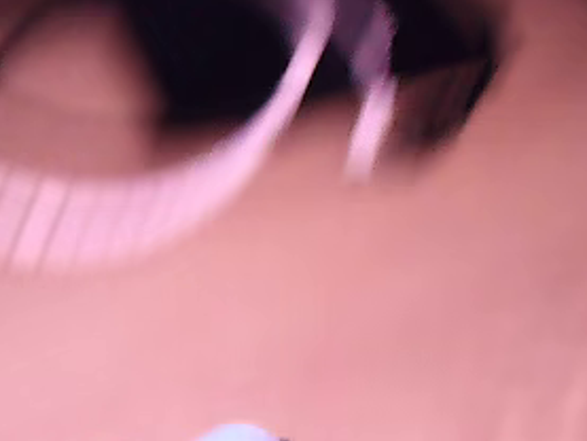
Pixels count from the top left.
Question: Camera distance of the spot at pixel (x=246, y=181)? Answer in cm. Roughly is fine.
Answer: 42 centimetres

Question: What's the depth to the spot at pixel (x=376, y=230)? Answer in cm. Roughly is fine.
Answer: 41 centimetres

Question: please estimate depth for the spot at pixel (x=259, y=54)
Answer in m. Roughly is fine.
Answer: 0.45 metres

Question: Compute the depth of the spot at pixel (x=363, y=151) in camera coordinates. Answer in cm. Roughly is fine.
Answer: 43 centimetres

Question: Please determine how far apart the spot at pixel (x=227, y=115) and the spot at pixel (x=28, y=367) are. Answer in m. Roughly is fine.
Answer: 0.15 metres

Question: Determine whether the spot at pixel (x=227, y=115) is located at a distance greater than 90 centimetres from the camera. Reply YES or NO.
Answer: NO

